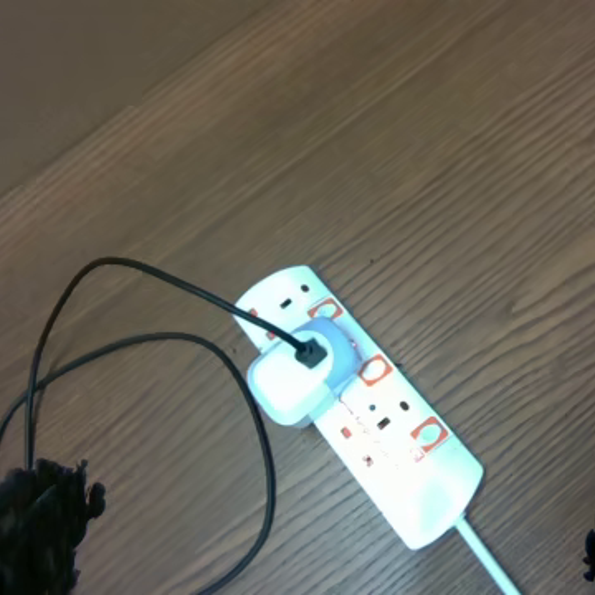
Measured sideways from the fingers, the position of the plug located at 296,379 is 3.3 centimeters to the left.
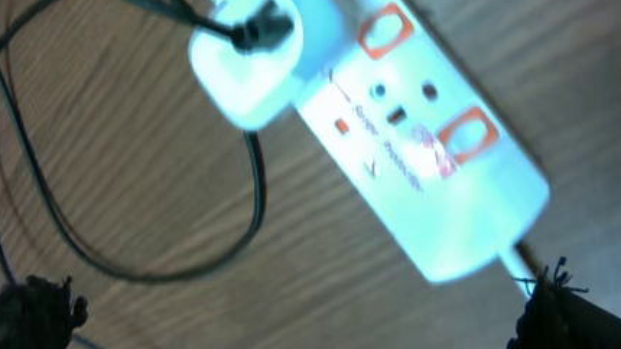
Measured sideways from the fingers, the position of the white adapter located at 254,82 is 1.8 centimeters to the left.
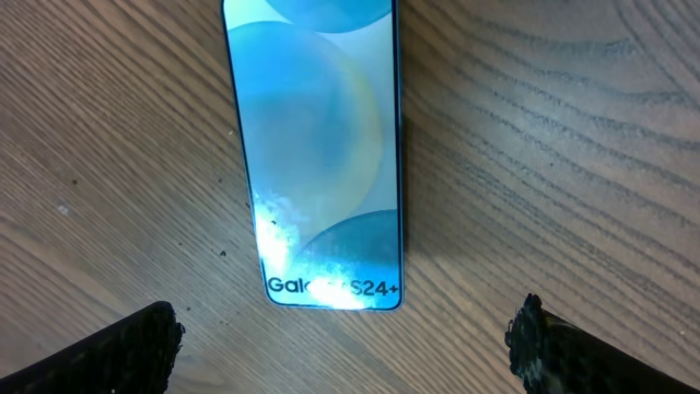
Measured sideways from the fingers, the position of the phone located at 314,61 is 1.5 centimeters to the left.
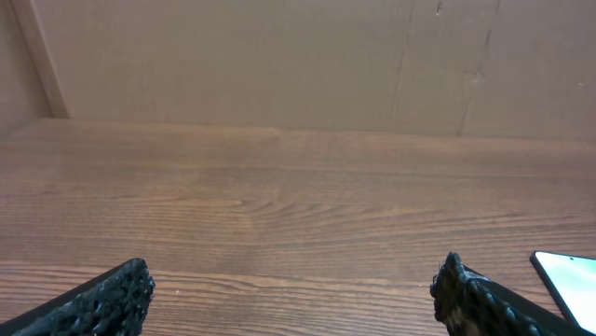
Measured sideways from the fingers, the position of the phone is 27.3 centimeters to the right.
